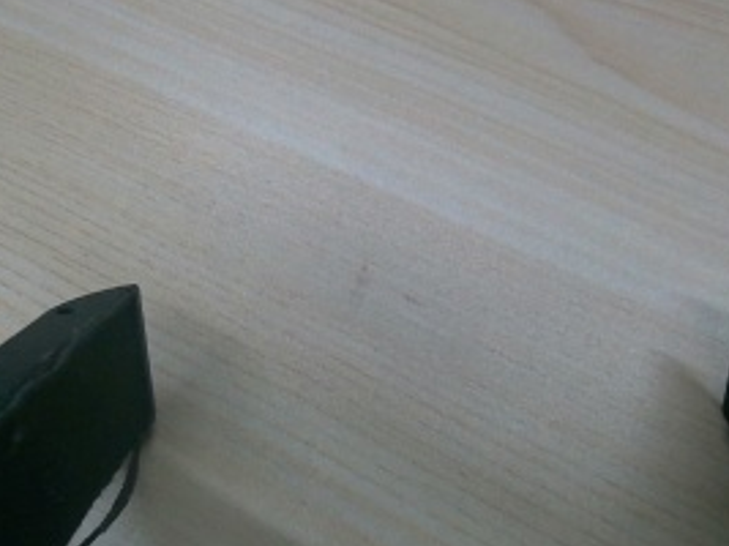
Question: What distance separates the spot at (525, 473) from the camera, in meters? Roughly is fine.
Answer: Looks like 0.09 m.

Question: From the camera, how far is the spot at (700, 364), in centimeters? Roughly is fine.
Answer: It's roughly 10 cm from the lens.

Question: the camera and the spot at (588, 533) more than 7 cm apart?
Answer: yep

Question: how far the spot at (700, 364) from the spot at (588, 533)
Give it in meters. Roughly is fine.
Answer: About 0.04 m, straight-line.

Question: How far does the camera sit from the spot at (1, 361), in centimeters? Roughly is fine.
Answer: It's roughly 6 cm from the lens.

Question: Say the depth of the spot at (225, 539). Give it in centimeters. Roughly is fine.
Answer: It's roughly 9 cm from the lens.

